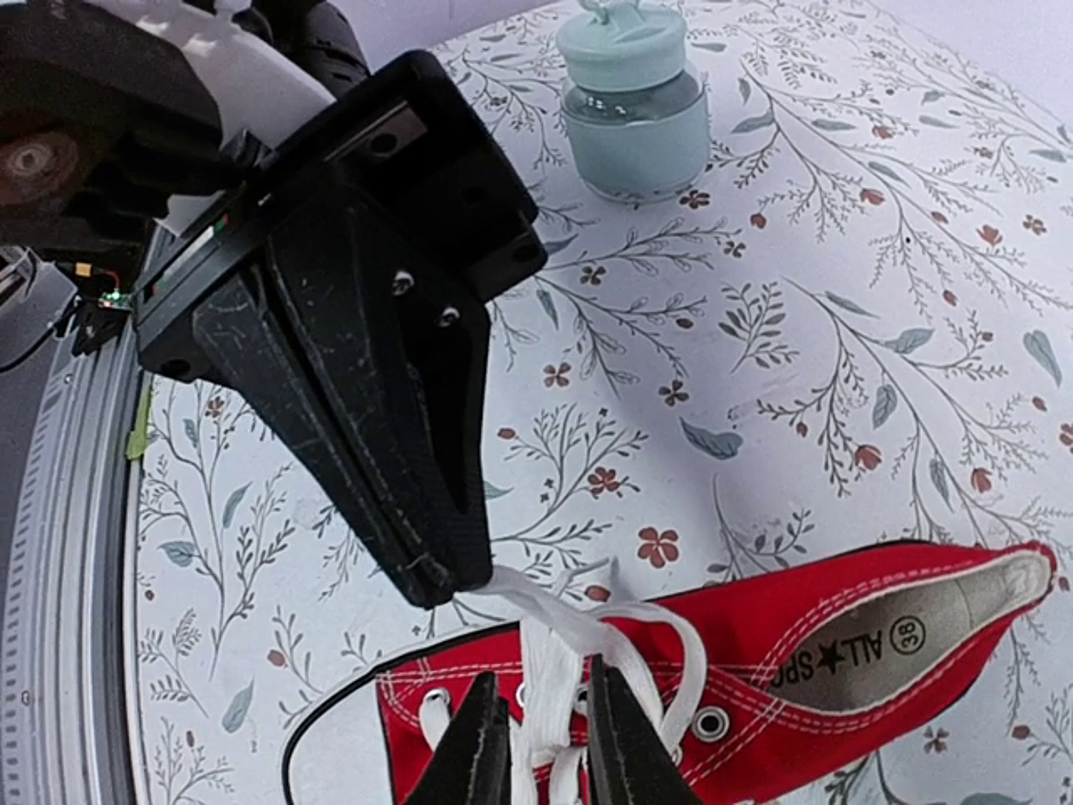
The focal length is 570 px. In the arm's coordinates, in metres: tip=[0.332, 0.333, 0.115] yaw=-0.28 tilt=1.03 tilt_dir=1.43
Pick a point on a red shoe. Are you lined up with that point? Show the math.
Red shoe: pixel (835, 654)
Where the gripper would land, going straight down: (616, 706)
Offset right in the image: about 0.076 m
Offset up in the image: about 0.007 m
Image right, in the arm's axes = (cos(yaw), sin(yaw)) = (cos(-0.28), sin(-0.28)) = (0.961, -0.276)
Image up, in the arm's axes = (-sin(yaw), cos(yaw)) = (0.276, 0.961)
Move = offset right * image right + offset up * image up = 0.076 * (0.961, -0.276) + 0.007 * (0.276, 0.961) = (0.075, -0.014) m
New position = tip + move = (0.332, 0.333) + (0.075, -0.014) = (0.407, 0.319) m
Length of the move = sqrt(0.075^2 + (-0.014)^2) = 0.076 m
Lined up (within 0.02 m)? 0.076 >= 0.02, so no
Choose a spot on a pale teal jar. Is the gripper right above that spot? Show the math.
Pale teal jar: pixel (634, 99)
Where the gripper would land, going straight down: (616, 706)
Offset right in the image: about 0.042 m
Offset up in the image: about 0.253 m
Image right, in the arm's axes = (cos(yaw), sin(yaw)) = (cos(-0.28), sin(-0.28)) = (0.961, -0.276)
Image up, in the arm's axes = (-sin(yaw), cos(yaw)) = (0.276, 0.961)
Move = offset right * image right + offset up * image up = 0.042 * (0.961, -0.276) + 0.253 * (0.276, 0.961) = (0.110, 0.232) m
New position = tip + move = (0.332, 0.333) + (0.110, 0.232) = (0.442, 0.565) m
Length of the move = sqrt(0.110^2 + 0.232^2) = 0.257 m
Lined up (within 0.02 m)? 0.257 >= 0.02, so no
